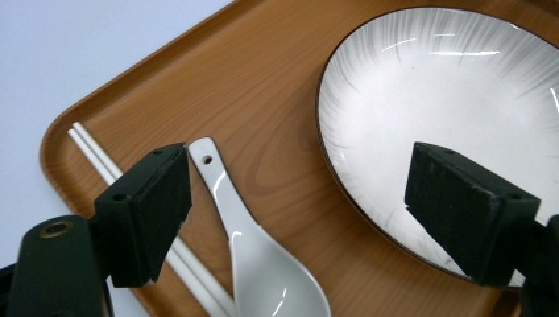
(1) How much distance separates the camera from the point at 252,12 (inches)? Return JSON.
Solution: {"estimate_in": 9.2}
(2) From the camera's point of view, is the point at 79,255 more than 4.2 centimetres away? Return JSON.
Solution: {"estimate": true}
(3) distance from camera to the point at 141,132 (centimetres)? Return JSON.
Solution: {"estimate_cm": 18.8}
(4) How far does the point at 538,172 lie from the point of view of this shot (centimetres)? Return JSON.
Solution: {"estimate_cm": 17.9}
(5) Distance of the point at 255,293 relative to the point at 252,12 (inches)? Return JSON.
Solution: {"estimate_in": 8.2}
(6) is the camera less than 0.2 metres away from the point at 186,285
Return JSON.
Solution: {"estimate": true}
